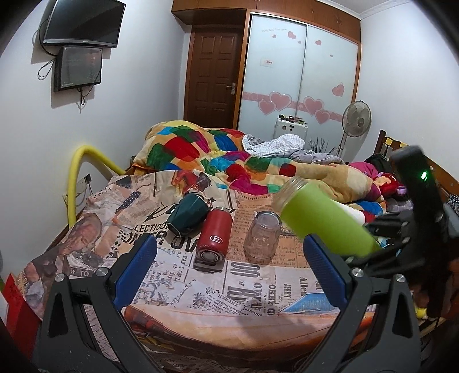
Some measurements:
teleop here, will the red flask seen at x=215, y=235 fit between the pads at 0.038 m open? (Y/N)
N
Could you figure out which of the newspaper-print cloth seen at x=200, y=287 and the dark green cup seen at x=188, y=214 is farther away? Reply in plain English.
Between the newspaper-print cloth seen at x=200, y=287 and the dark green cup seen at x=188, y=214, the object deeper in the scene is the dark green cup.
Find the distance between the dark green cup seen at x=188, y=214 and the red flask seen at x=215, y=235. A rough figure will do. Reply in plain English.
As the crow flies, the dark green cup seen at x=188, y=214 to the red flask seen at x=215, y=235 is 8 cm.
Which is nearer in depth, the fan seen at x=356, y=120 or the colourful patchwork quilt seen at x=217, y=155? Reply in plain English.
When the fan seen at x=356, y=120 and the colourful patchwork quilt seen at x=217, y=155 are compared by distance to the camera, the closer is the colourful patchwork quilt.
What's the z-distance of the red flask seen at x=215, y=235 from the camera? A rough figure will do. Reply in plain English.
The red flask seen at x=215, y=235 lies at roughly 32 cm from the camera.
